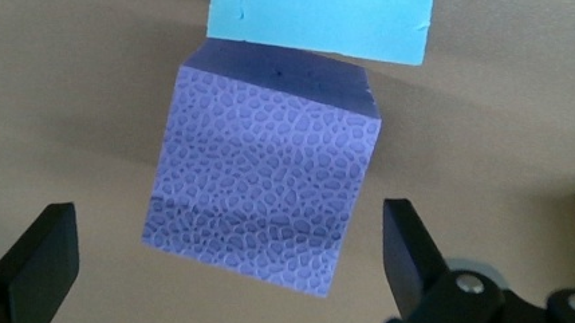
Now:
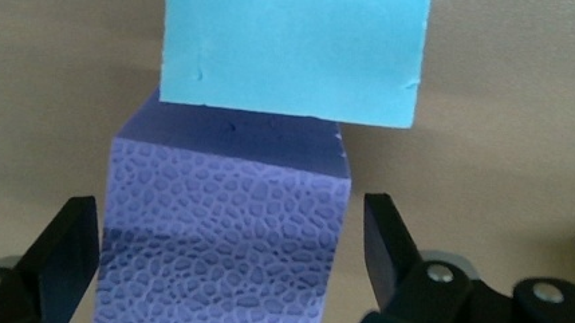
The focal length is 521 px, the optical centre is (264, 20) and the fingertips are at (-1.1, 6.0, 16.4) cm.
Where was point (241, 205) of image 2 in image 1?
[285, 134]
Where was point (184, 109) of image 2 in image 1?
[231, 46]
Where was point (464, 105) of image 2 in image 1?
[472, 66]
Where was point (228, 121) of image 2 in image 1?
[275, 68]
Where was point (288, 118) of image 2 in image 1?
[320, 61]
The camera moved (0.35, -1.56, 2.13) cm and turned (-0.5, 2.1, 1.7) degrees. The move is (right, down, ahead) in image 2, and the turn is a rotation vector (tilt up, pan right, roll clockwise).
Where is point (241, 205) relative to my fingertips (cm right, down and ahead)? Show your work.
Match in image 1: (285, 134)
Lens distortion: small
With the camera's turn undone = (285, 134) rotated by (0.5, -2.1, -1.7) degrees = (269, 129)
Shift in y = 129 - 205 = -76 px
Pixels from centre = 129 - 20 = 109 px
Depth = (focal length × move down - pixels from centre × move ahead) / shift = (521 × (-1.56) - 109 × 2.13) / (-76) = (-812.76 - 232.17) / (-76) = -1044.93 / (-76) = 13.7 cm
Right of the camera = (x - centre x) × depth / focal length = (241 - 264) × 13.7 / 521 = -0.6 cm
Down from the camera = (y - centre y) × depth / focal length = (205 - 20) × 13.7 / 521 = 4.9 cm
Offset = (right, down, depth) - fingertips = (-0.6, 4.9, 13.7) - (-1.1, 6.0, 16.4) = (0.5, -1.1, -2.7) cm
Between the fingers? maybe
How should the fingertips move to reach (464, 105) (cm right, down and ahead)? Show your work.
Match in image 1: (472, 66)
Lens distortion: small
With the camera's turn undone = (472, 66) rotated by (0.5, -2.1, -1.7) degrees = (451, 55)
Shift in y = 55 - 105 = -50 px
Pixels from centre = 55 - 20 = 35 px
Depth = (focal length × move down - pixels from centre × move ahead) / shift = (521 × (-1.56) - 35 × 2.13) / (-50) = (-812.76 - 74.55) / (-50) = -887.31 / (-50) = 17.7 cm
Right of the camera = (x - centre x) × depth / focal length = (464 - 264) × 17.7 / 521 = 6.8 cm
Down from the camera = (y - centre y) × depth / focal length = (105 - 20) × 17.7 / 521 = 2.9 cm
Offset = (right, down, depth) - fingertips = (6.8, 2.9, 17.7) - (-1.1, 6.0, 16.4) = (7.9, -3.1, 1.3) cm
Between the fingers? no
